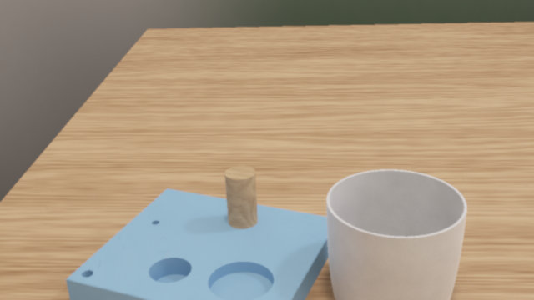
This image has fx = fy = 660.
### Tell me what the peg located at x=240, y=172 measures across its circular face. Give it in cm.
approximately 2.0 cm

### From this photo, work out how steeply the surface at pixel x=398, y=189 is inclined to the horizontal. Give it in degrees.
approximately 89 deg

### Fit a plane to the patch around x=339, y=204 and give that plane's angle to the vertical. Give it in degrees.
approximately 1 deg

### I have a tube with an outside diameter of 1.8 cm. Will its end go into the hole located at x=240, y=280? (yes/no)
yes

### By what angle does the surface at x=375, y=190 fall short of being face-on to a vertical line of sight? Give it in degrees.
approximately 89 deg

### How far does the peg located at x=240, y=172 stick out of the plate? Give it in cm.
approximately 3.7 cm

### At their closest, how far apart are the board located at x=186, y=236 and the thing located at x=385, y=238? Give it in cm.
approximately 0.9 cm

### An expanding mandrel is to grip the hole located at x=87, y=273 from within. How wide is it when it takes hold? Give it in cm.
approximately 0.7 cm

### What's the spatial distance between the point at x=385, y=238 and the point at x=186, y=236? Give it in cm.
approximately 14.4 cm

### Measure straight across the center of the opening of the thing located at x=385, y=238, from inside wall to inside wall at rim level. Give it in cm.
approximately 7.4 cm

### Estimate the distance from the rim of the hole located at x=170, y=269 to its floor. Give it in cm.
approximately 1.3 cm

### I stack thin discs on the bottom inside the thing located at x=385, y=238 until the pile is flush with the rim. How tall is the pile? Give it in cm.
approximately 5.4 cm

